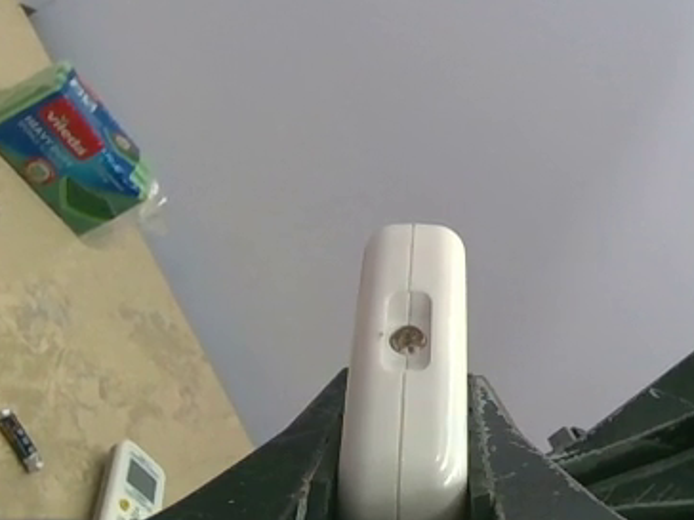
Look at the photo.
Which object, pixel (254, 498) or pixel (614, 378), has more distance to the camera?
pixel (614, 378)
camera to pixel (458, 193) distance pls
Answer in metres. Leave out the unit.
0.796
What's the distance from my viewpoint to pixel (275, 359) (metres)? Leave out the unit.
0.836
